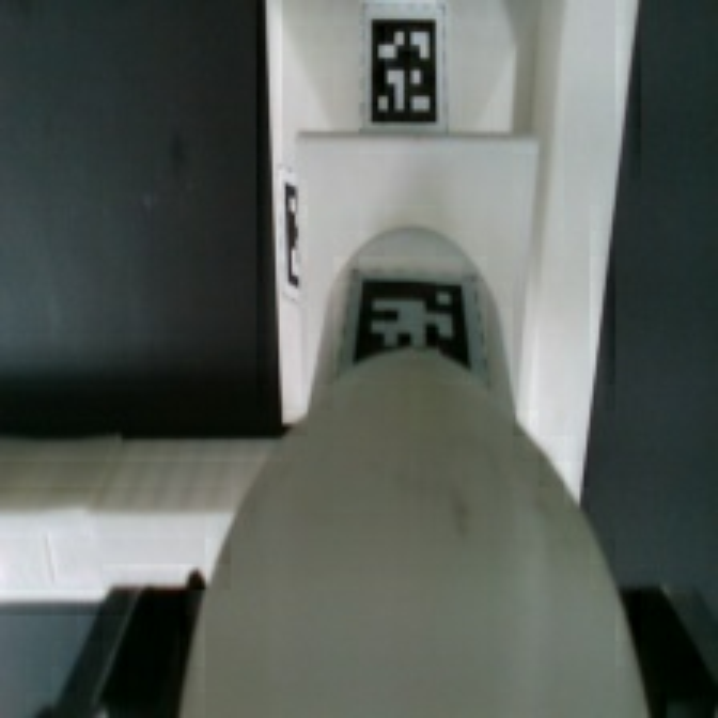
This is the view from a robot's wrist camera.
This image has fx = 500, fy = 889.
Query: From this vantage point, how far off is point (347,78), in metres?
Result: approx. 0.156 metres
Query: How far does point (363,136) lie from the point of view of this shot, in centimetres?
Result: approx. 11.7 centimetres
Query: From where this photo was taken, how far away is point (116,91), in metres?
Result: approx. 0.173 metres
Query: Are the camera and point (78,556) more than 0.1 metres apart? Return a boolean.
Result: true
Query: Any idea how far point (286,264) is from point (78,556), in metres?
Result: approx. 0.094 metres
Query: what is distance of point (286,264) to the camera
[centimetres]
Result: approx. 17.7 centimetres
